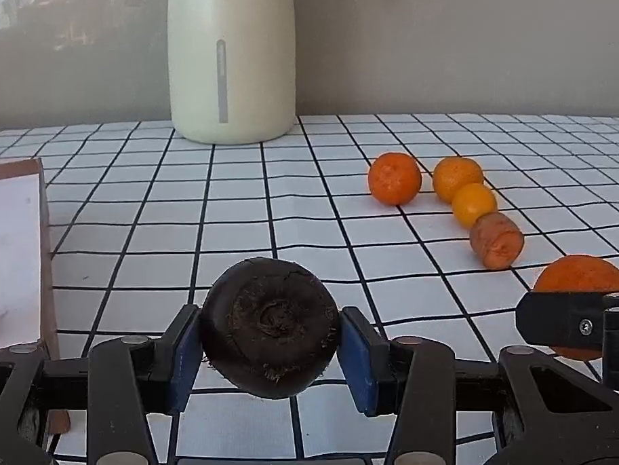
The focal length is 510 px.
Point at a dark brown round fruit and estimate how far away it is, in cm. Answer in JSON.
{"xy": [270, 320], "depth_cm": 13.6}
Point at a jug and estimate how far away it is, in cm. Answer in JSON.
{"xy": [232, 1], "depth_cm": 44.3}
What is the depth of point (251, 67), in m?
0.467
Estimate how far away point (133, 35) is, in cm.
58.0
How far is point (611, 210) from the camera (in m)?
0.345
